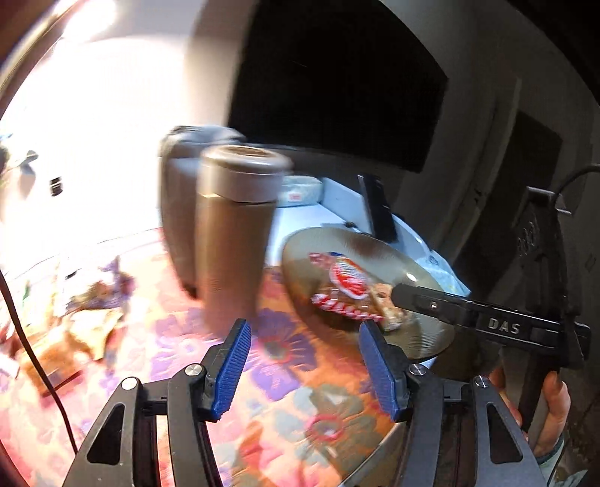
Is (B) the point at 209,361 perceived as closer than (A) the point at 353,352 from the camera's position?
Yes

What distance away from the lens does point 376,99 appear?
0.50m

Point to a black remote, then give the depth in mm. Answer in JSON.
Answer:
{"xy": [379, 210], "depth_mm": 455}

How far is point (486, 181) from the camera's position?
1158 millimetres

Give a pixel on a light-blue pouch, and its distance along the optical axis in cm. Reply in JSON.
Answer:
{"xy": [300, 189], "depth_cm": 57.4}

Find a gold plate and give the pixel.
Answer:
(420, 337)

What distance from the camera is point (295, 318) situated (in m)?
0.29

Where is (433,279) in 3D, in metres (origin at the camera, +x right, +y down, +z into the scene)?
(0.224, 0.029, 0.345)

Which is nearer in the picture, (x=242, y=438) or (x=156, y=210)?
(x=242, y=438)

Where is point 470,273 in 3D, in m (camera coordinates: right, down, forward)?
(1.287, 0.083, 1.414)

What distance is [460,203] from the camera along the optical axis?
1401 mm

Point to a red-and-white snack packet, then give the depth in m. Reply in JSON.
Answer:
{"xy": [347, 287], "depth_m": 0.293}

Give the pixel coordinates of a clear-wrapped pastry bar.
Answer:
[390,311]

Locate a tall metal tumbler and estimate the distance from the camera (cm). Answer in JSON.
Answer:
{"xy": [233, 232], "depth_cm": 16.3}

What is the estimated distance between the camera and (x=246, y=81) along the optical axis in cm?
31.3

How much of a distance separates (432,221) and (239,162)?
1567mm

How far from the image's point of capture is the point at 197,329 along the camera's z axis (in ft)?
0.80

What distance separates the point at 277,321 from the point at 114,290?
8.42 inches

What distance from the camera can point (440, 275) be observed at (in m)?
0.37

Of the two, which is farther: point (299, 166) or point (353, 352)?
point (299, 166)

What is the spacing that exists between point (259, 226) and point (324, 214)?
46.1 centimetres

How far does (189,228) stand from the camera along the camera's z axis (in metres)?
0.20

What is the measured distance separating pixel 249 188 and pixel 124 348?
23.0cm
